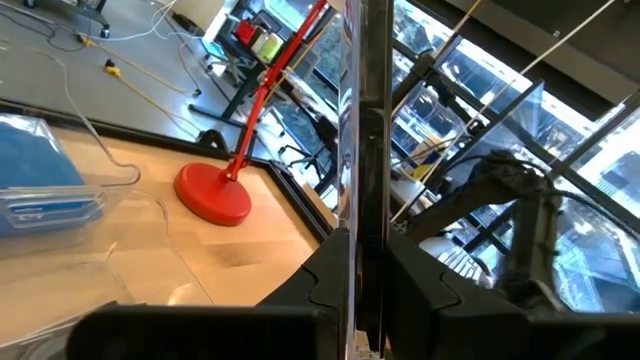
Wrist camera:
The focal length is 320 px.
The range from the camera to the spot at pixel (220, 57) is 376.3 centimetres.
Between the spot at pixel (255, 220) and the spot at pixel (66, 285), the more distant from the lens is the spot at pixel (255, 220).
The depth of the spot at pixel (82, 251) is 36.3 centimetres.
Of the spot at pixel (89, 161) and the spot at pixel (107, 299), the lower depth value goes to the spot at pixel (107, 299).
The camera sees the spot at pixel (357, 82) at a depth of 8.2 centimetres.
